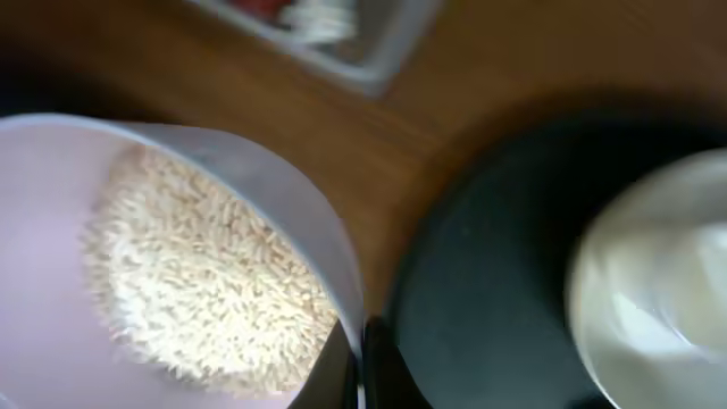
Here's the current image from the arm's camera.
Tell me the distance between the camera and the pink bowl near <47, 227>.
11.7 cm from the camera.
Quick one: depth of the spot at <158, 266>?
Somewhere near 12.8 cm.
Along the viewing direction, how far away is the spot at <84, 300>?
Approximately 12.8 cm.
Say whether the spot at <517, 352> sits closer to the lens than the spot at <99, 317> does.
nope
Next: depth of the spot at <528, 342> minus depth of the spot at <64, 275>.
Close to 17.7 cm.
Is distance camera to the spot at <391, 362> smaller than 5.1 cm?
nope
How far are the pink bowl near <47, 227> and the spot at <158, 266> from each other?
Roughly 3.5 cm in a straight line.
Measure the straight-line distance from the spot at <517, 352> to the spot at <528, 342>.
They're about 1.3 cm apart.
